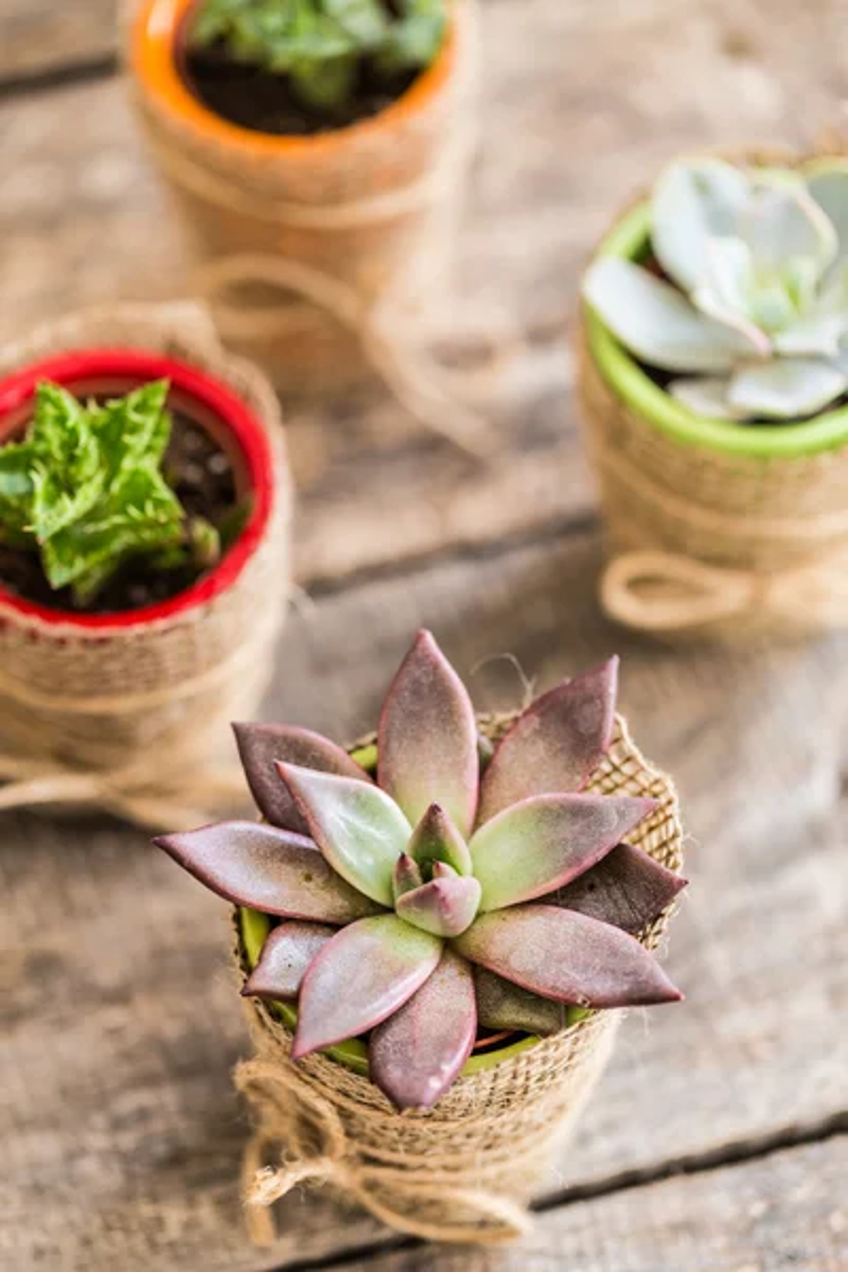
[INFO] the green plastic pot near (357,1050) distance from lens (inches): 16.5
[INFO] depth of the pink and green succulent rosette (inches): 16.3
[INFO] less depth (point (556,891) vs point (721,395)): point (556,891)
